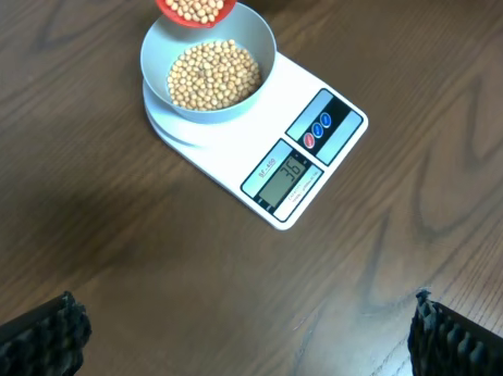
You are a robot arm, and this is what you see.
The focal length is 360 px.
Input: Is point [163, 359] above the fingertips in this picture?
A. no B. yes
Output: A
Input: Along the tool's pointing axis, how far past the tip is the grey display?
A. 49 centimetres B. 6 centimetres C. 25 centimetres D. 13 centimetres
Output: C
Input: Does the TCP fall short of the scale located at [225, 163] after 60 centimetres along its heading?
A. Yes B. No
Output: B
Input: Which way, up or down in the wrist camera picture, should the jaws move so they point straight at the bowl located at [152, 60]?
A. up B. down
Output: A
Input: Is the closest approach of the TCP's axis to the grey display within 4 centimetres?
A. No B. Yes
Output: A
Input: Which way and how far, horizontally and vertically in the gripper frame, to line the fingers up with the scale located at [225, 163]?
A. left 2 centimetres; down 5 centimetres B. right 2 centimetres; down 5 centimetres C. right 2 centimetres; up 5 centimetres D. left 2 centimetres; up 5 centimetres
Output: A
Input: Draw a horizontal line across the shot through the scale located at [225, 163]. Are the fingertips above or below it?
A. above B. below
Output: B
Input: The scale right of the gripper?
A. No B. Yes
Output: A
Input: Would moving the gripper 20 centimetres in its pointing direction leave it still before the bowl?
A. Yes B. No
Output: A
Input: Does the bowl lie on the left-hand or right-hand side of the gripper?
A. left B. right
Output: A
